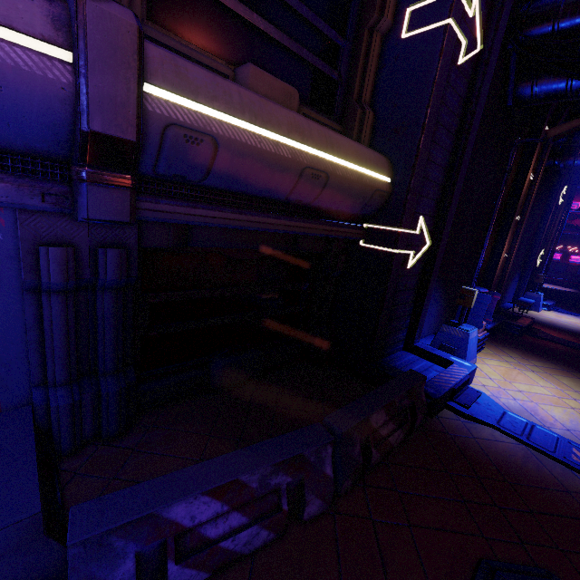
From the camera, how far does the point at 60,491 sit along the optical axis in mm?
2881

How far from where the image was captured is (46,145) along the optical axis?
245 centimetres

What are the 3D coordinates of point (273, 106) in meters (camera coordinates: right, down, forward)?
(-0.21, -2.33, 3.68)

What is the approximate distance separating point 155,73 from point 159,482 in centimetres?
368

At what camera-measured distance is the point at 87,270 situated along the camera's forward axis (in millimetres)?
3346

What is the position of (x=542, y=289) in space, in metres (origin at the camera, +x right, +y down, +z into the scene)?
(23.51, -0.04, 27.02)

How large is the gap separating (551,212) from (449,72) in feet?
53.9

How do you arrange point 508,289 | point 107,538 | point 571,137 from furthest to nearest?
point 508,289 > point 571,137 > point 107,538

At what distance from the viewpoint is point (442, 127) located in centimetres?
606

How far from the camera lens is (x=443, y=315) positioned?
10.1m

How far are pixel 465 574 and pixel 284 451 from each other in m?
2.23

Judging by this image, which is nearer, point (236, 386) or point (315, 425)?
point (315, 425)

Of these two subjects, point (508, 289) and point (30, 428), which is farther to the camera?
point (508, 289)

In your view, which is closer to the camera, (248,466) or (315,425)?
(248,466)

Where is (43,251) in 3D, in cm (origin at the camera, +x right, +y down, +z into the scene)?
(-251, -39, 296)

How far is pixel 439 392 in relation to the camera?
5.55 metres

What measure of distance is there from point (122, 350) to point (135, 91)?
306 cm

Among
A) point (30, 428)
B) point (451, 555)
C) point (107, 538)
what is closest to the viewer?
point (107, 538)

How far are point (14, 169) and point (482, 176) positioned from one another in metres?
10.8

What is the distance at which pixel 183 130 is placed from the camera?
2.92m

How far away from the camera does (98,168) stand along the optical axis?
2584mm

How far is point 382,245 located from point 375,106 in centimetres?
279

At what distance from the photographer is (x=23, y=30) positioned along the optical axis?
2.06 metres
